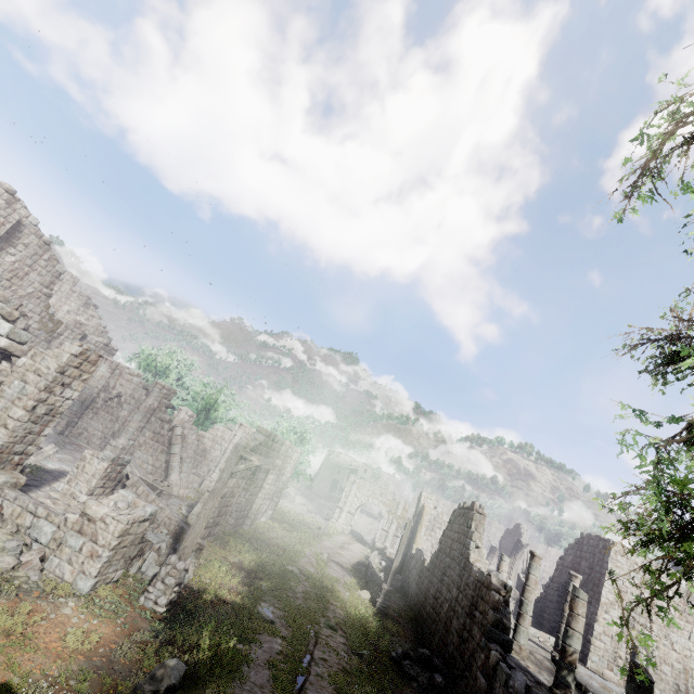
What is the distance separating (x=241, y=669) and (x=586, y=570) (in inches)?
942

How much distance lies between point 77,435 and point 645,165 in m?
31.7

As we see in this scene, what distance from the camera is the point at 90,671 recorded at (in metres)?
6.77

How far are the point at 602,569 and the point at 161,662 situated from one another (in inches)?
955

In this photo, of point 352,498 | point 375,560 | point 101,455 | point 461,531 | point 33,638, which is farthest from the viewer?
point 352,498

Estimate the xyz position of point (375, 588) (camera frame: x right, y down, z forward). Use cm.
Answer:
(182, 1526, 2195)

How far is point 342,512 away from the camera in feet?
131

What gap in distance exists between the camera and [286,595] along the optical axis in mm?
14383

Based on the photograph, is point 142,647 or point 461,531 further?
point 461,531

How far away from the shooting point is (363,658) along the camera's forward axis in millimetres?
12102

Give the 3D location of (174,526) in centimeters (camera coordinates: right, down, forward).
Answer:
(-699, 726, 1403)

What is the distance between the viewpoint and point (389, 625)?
16.5 meters

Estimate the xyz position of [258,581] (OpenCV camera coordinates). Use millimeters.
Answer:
(-3773, 10022, 14812)

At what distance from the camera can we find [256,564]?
1594cm

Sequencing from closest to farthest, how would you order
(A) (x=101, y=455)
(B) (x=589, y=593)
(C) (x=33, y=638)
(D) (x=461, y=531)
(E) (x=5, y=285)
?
(C) (x=33, y=638), (A) (x=101, y=455), (D) (x=461, y=531), (B) (x=589, y=593), (E) (x=5, y=285)

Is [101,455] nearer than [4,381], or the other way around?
[4,381]

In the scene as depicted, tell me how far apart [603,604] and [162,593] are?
23.7 meters

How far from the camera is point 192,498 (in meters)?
23.8

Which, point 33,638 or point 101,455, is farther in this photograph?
point 101,455

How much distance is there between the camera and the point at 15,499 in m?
9.87

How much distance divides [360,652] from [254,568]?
5686mm

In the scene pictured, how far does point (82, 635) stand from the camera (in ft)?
24.6

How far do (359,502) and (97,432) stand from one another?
2740 centimetres
